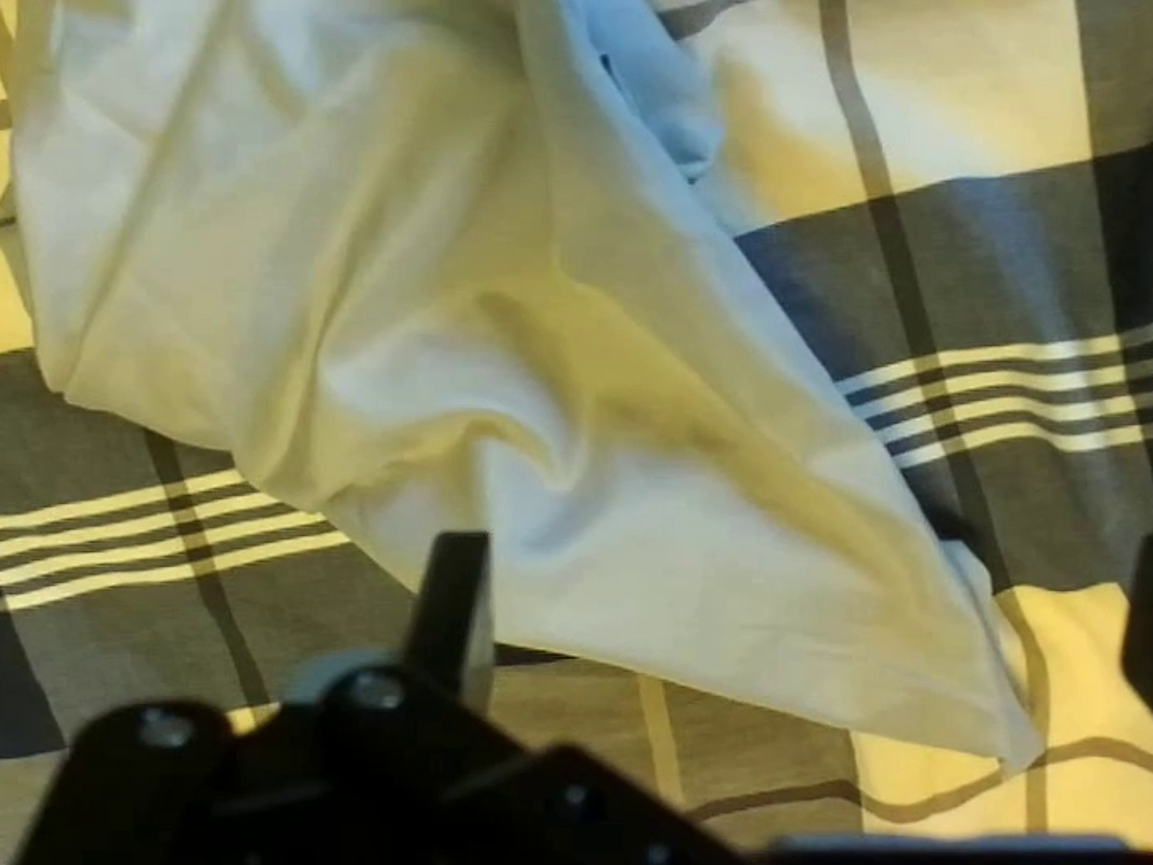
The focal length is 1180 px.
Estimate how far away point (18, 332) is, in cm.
42.0
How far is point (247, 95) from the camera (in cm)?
32.5
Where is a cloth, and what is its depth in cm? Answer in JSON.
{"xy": [388, 276], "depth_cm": 34.1}
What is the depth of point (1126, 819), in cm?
46.9
